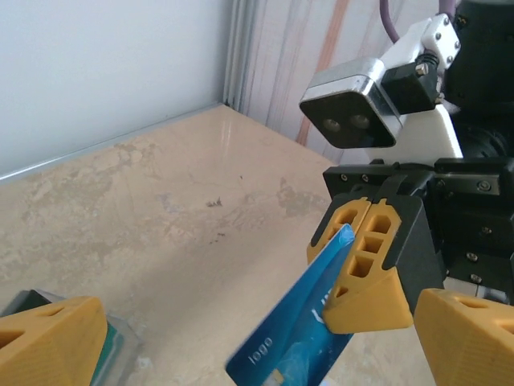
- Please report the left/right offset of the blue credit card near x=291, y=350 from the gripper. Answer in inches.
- 0.6 inches right
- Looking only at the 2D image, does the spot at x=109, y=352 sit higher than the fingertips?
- no
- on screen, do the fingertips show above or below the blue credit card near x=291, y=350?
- above
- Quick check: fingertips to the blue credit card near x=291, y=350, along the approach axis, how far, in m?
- 0.021 metres
